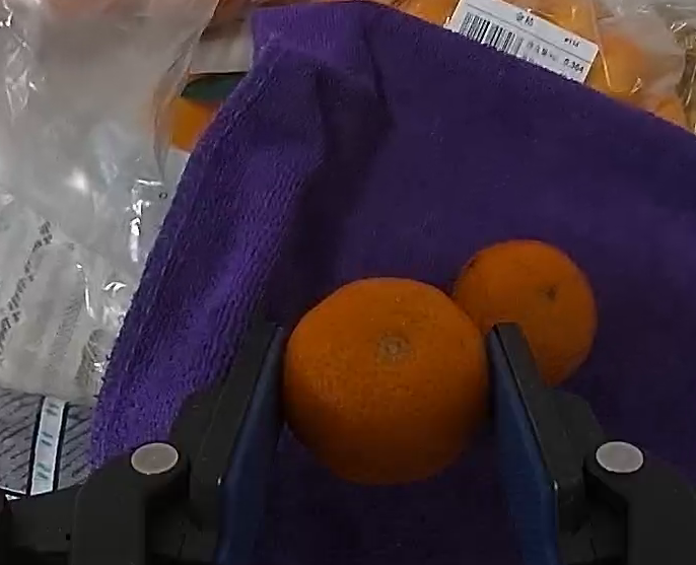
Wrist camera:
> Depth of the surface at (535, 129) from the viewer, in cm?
20.1 cm
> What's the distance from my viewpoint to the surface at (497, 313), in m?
0.150 m
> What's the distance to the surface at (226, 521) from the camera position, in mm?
75 mm
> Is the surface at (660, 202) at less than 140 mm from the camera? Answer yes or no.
No
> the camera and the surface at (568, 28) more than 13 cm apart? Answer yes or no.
Yes
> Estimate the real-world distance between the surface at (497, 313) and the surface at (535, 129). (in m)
0.083 m
